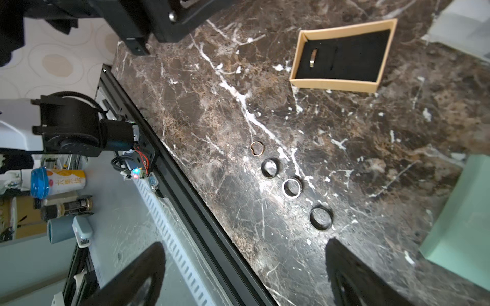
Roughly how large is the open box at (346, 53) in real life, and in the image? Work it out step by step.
Real size ≈ 7.9 cm
Edge pixels: (296, 50), (387, 56)
Size in the image = √((387 − 296)² + (56 − 50)²) = 91 px
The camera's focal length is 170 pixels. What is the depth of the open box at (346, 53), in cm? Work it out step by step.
Depth = focal length × real size / size in the image = 170 × 7.9 / 91 = 14.8 cm
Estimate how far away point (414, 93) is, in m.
0.15
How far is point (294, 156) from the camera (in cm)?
20.1
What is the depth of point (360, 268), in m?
0.07
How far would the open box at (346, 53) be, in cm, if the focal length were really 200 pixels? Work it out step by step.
Depth = focal length × real size / size in the image = 200 × 7.9 / 91 = 17.4 cm
